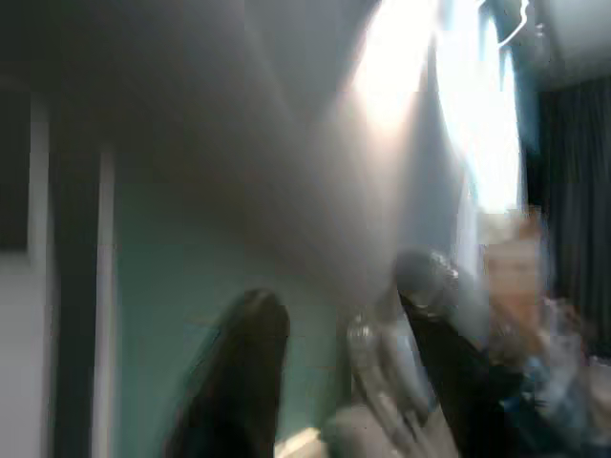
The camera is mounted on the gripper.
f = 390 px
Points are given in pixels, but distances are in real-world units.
Prompt: Between point column 489, row 366 and point column 414, row 329, how far is it? A rough figure will do.
Response: I'd say 18 mm.

Prompt: What's the distance to point column 492, row 375 from the camera position? A rough figure will do.
Response: I'd estimate 66 mm.

Prompt: How much is the distance from point column 492, row 375 to point column 226, row 350? A rough figure will do.
Response: Around 48 mm, point to point.

Prompt: How far does point column 226, row 350 lie from the point of view of this shot? A rough figure will do.
Response: Maybe 74 mm.

Prompt: Camera-to-point column 489, row 366 range? A rough figure will do.
Response: It's about 66 mm away.

Prompt: What distance separates point column 414, row 329 from the camera? A rough figure will do.
Response: Roughly 83 mm.

